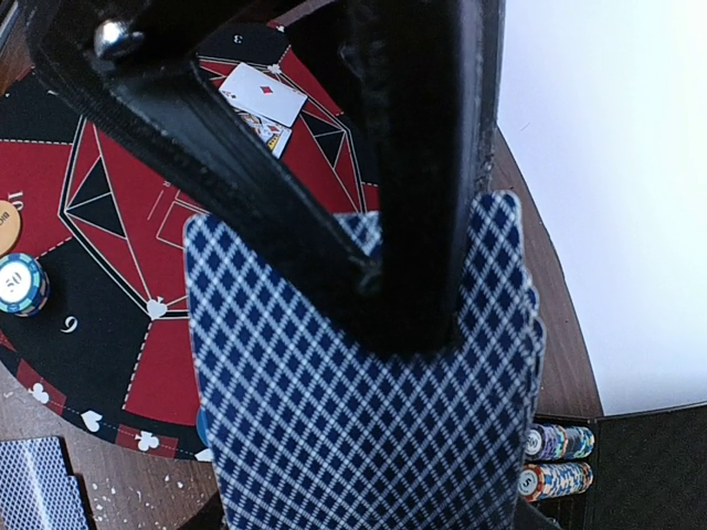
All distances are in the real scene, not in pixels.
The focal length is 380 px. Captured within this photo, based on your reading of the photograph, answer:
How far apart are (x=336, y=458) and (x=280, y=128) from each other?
34.0 centimetres

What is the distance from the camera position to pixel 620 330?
0.44 m

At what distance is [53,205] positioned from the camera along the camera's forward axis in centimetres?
22.1

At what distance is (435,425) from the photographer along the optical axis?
5.8cm

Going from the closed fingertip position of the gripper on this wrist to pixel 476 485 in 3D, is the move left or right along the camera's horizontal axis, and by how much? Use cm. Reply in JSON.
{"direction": "right", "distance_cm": 1.9}

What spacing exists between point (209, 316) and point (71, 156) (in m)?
0.30

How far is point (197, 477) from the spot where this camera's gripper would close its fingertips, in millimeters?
189

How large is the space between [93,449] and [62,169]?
215 mm

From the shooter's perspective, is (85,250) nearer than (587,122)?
Yes

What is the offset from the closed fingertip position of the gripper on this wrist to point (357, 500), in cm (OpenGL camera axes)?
(-0.2, 1.1, 3.3)

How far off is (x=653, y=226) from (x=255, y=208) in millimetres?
537

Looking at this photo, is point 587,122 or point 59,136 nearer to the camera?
point 59,136

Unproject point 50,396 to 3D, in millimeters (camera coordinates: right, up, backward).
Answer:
(-205, -90, -179)

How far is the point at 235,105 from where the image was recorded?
33.3 centimetres

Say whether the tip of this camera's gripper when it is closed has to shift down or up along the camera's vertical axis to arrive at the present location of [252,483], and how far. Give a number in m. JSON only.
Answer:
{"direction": "up", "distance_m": 0.017}

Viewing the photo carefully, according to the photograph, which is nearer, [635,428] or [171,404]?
[171,404]

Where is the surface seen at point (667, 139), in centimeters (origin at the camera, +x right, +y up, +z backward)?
(40.7, 16.1, -35.8)

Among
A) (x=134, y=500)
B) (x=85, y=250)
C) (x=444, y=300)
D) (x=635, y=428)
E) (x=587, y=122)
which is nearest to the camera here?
(x=444, y=300)

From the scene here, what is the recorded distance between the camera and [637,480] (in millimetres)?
303

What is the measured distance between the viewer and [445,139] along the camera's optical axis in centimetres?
3.5

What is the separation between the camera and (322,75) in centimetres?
9.9

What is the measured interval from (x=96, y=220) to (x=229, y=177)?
0.26 metres

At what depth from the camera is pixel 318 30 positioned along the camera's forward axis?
0.303ft

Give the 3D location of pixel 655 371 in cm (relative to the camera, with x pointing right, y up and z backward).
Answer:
(41.3, -15.3, -39.2)

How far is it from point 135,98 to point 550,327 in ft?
1.67

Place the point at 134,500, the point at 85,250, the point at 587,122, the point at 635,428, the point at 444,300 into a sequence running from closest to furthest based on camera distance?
the point at 444,300
the point at 134,500
the point at 85,250
the point at 635,428
the point at 587,122

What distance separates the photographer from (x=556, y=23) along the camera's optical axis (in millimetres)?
462
